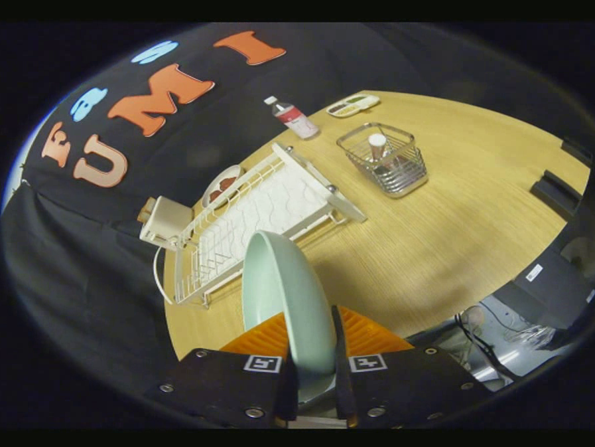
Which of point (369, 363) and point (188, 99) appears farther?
point (188, 99)

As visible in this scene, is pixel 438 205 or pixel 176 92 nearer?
pixel 438 205

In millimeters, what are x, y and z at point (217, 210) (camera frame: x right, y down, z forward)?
(-237, -45, 617)

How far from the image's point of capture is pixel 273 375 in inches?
2.39

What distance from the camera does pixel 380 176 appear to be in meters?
0.27

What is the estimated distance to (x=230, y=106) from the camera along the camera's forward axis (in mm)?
615

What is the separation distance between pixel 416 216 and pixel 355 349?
24.6 cm

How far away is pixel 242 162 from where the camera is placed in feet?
2.40

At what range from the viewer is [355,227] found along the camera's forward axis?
316mm

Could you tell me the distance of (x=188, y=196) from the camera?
85.7cm

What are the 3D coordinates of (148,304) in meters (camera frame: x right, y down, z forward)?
(-0.773, 0.456, 0.846)

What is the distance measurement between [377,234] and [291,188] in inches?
8.95

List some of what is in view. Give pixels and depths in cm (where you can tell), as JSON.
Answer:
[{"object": "wooden table", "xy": [443, 239], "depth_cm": 23.7}, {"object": "plastic bottle", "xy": [294, 118], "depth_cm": 47.7}, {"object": "spoon", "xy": [378, 146]}]

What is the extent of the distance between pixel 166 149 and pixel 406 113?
2.567 ft

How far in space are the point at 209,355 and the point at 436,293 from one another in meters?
0.25

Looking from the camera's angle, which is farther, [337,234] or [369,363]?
[337,234]

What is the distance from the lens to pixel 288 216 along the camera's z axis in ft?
1.37

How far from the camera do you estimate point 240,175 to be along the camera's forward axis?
612 millimetres
